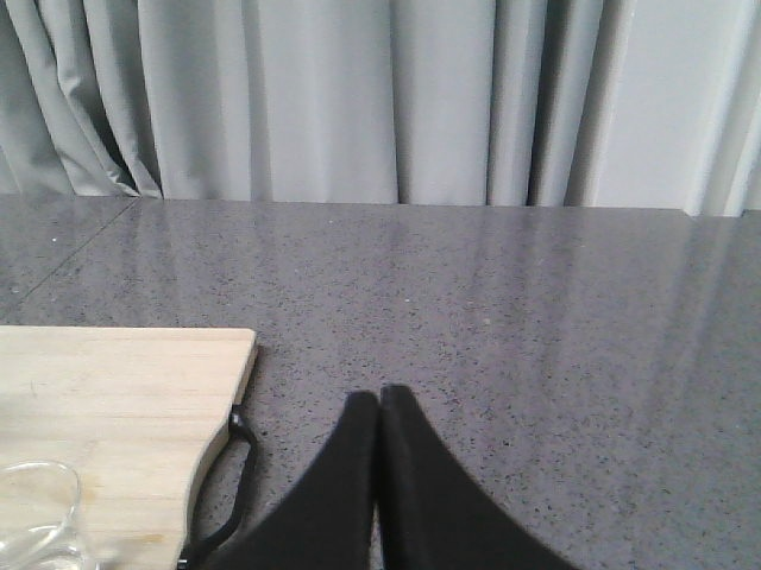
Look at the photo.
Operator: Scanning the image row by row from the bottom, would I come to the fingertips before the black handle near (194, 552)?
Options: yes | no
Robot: no
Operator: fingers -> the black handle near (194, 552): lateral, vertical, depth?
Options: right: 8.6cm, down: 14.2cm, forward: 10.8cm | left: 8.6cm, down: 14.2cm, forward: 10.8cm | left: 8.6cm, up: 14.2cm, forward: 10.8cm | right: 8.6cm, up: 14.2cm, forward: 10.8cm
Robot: left: 8.6cm, down: 14.2cm, forward: 10.8cm
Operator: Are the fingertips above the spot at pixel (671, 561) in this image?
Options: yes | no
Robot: yes
